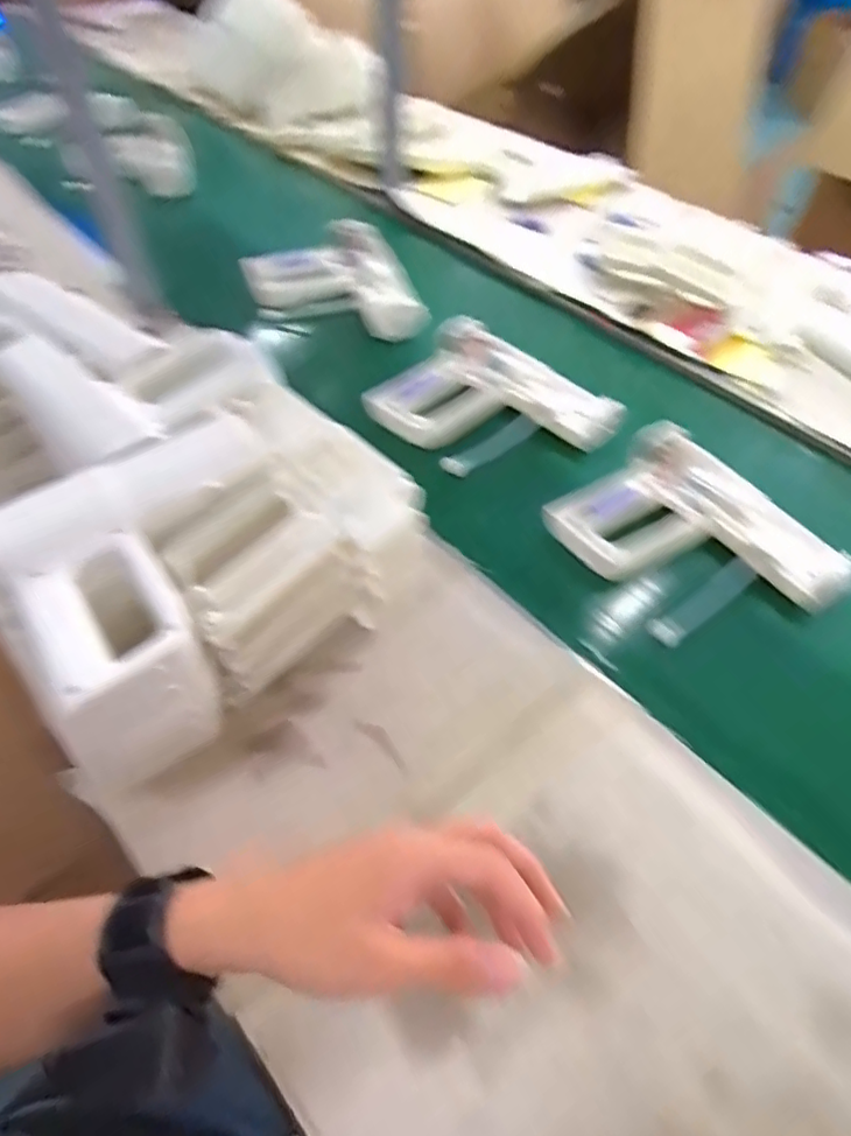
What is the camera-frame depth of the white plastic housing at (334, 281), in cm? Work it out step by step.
Edges: (245, 280), (410, 280)
Actual size parallel to the image plane ≈ 21.6 cm
Size in pixels = 410 - 245 = 165 px
Focal length ≈ 650 px
Distance = focal length * actual size / size in pixels = 650 * 21.6 / 165 = 85.1 cm
